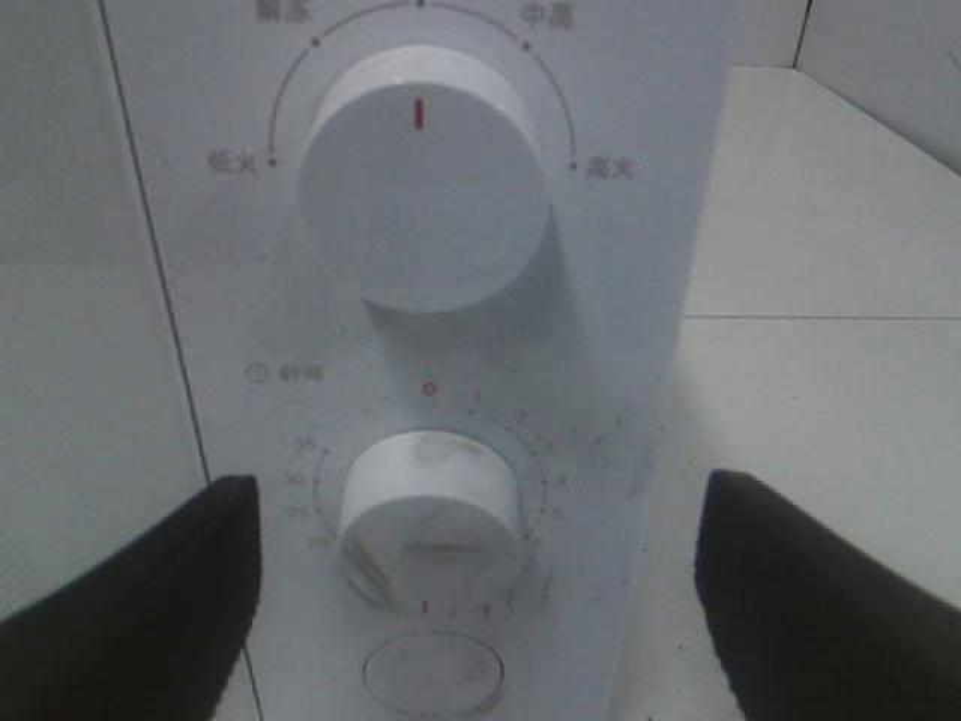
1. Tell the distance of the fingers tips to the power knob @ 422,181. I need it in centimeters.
5.5
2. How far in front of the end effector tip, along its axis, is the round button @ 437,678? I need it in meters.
0.049
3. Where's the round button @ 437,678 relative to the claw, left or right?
left
